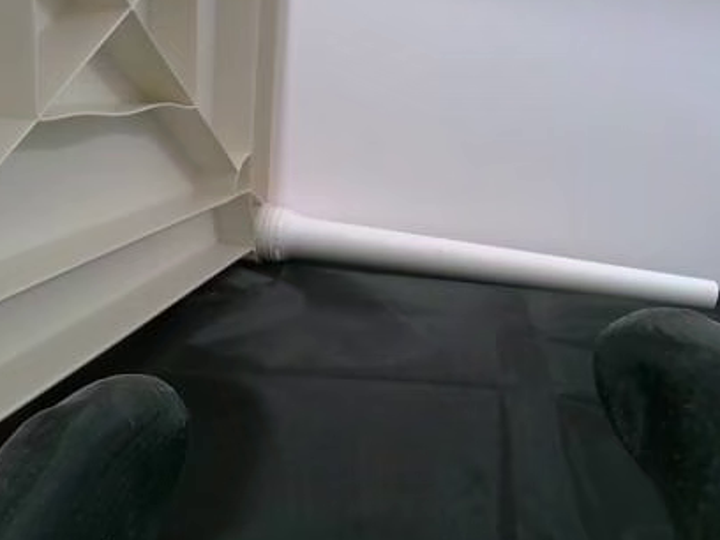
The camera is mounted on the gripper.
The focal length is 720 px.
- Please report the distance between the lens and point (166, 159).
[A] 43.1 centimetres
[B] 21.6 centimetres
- [A] 43.1 centimetres
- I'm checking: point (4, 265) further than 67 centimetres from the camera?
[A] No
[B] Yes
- [A] No
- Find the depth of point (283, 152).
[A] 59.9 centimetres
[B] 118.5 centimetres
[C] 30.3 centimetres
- [A] 59.9 centimetres
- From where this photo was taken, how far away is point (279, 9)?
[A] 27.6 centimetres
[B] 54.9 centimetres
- [B] 54.9 centimetres
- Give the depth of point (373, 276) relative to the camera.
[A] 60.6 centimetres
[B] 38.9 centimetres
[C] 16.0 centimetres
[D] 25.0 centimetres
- [A] 60.6 centimetres
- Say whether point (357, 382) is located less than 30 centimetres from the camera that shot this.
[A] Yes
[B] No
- [B] No
